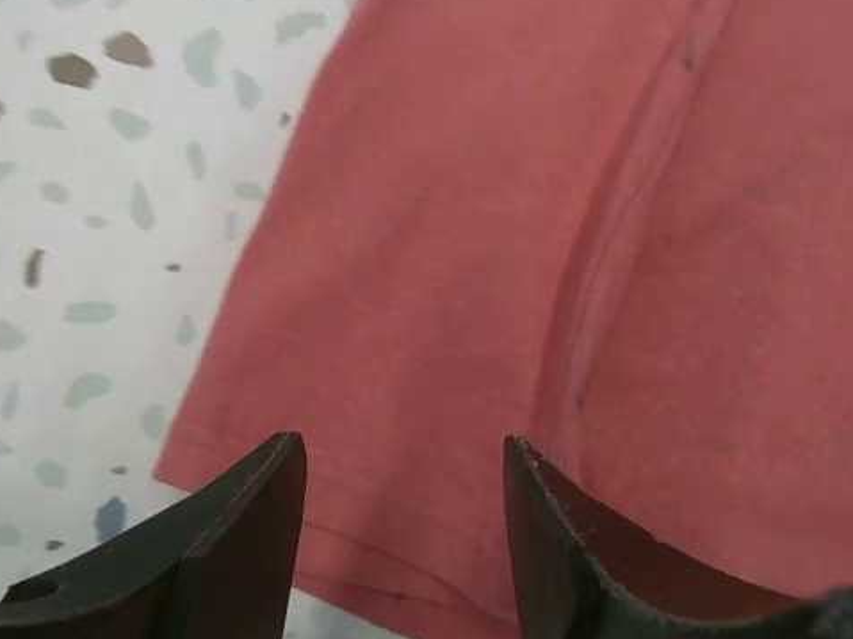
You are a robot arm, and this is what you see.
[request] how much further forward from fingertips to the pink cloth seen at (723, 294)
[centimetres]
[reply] 7.4 cm ahead.
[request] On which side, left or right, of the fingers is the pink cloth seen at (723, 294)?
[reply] Should be right.
